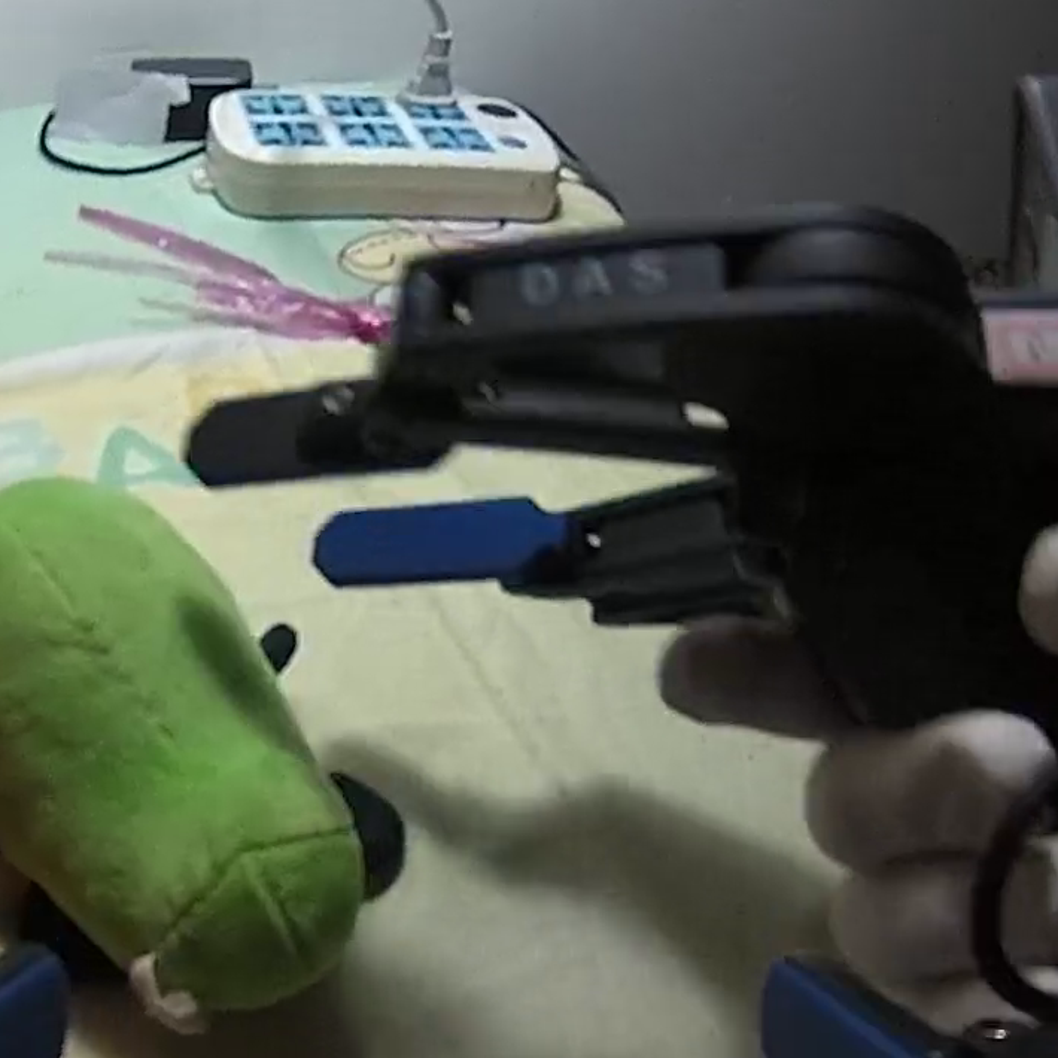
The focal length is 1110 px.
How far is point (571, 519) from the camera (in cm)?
23.1
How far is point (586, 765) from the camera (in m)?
0.302
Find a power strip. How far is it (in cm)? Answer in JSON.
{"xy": [286, 154], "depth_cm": 46.2}
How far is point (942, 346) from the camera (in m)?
0.127
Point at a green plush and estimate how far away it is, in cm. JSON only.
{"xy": [72, 665], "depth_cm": 20.8}
